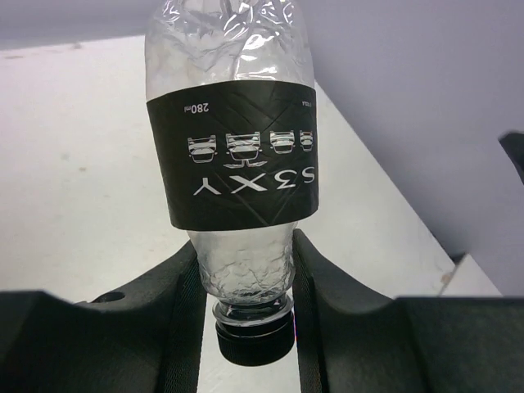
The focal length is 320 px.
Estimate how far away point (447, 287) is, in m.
0.623
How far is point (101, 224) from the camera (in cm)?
39.8
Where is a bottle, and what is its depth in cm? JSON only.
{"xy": [232, 106], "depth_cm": 9.6}
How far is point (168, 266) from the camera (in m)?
0.102
